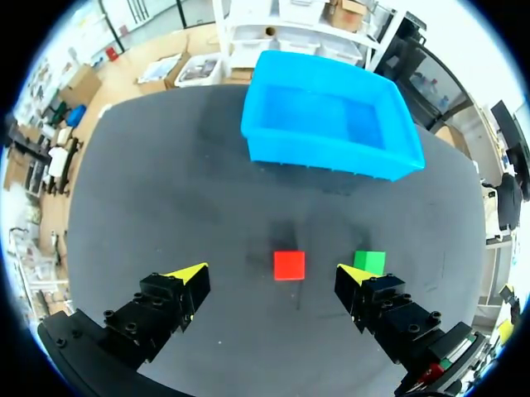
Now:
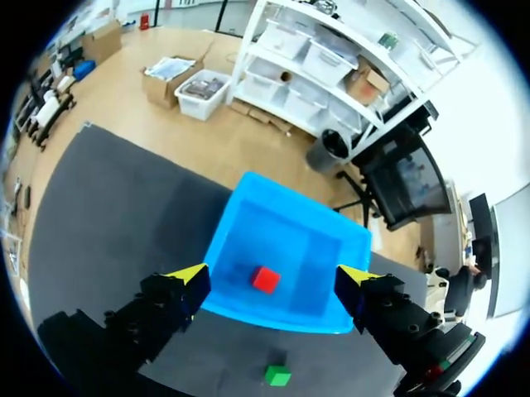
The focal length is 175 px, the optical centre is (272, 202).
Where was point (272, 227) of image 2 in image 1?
[303, 98]
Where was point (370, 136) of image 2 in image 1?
[373, 59]
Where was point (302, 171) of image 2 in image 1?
hidden
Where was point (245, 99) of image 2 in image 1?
[243, 65]
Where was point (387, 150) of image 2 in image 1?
[392, 64]
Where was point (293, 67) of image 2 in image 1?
[273, 21]
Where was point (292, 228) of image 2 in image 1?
[323, 98]
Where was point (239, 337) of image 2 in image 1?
[307, 213]
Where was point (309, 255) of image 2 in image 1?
[348, 117]
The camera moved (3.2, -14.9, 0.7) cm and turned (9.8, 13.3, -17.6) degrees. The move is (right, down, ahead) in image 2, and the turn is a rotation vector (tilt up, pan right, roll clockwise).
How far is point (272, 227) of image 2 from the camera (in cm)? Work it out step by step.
Same point in image 1: (303, 98)
Lens distortion: too large to triangulate
Depth by eye ≈ 27.3 cm
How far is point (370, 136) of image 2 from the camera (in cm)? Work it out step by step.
Same point in image 1: (373, 59)
Lens distortion: too large to triangulate
Depth by eye ≈ 111.5 cm
